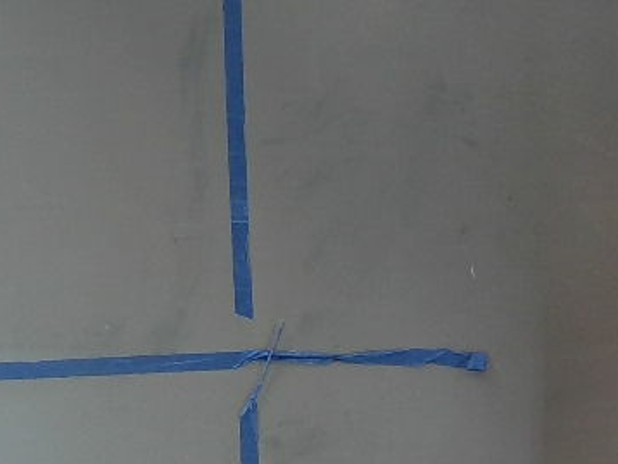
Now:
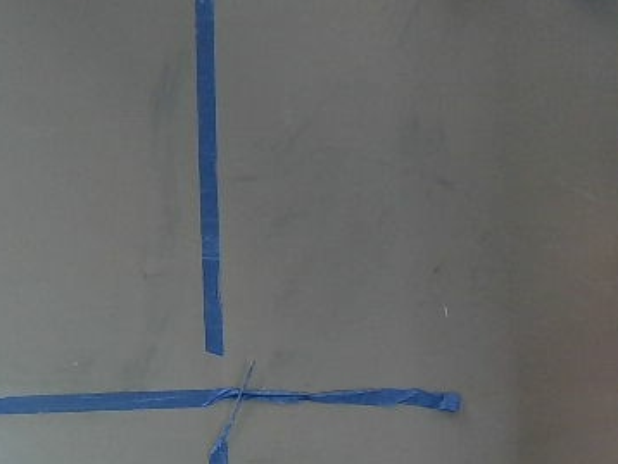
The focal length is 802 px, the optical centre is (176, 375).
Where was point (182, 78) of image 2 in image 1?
[209, 41]
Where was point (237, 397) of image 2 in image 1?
[267, 359]
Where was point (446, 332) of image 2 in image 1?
[473, 291]
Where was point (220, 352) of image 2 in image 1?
[249, 314]
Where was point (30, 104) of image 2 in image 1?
[58, 69]
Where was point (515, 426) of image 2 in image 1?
[541, 385]
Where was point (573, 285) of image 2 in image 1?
[598, 244]
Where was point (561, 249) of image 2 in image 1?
[586, 208]
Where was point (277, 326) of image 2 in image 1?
[305, 288]
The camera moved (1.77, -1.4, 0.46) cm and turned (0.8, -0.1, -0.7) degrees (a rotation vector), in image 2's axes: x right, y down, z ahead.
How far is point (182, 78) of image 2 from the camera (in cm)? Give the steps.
In image 1: (209, 41)
Lens distortion: small
Corrected for the turn = (209, 41) rotated by (-0.8, 0.1, 0.7) degrees = (214, 54)
Shift in x = 214 − 182 = 32 px
Pixels from centre = 214 − 176 = 38 px
Depth = (focal length × move right − pixels from centre × move ahead) / shift = (802 × 1.77 − 38 × 0.46) / 32 = (1419.54 − 17.48) / 32 = 1402.06 / 32 = 43.8 cm
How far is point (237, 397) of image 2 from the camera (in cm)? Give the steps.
In image 1: (267, 359)
Lens distortion: small
Corrected for the turn = (267, 359) rotated by (-0.8, 0.1, 0.7) degrees = (269, 371)
Shift in x = 269 − 237 = 32 px
Pixels from centre = 269 − 176 = 93 px
Depth = (focal length × move right − pixels from centre × move ahead) / shift = (802 × 1.77 − 93 × 0.46) / 32 = (1419.54 − 42.78) / 32 = 1376.76 / 32 = 43.0 cm
